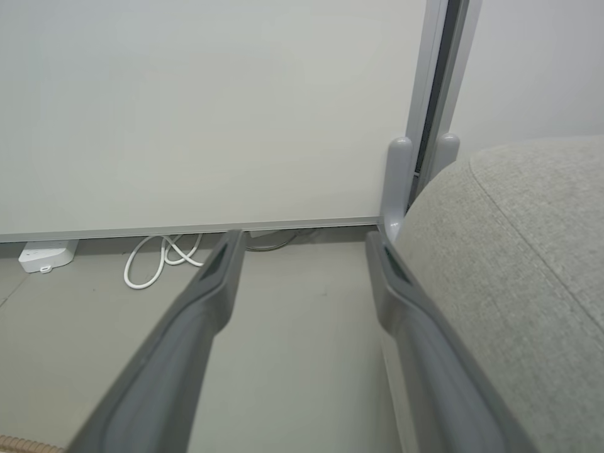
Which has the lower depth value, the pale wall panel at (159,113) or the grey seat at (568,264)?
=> That would be the grey seat.
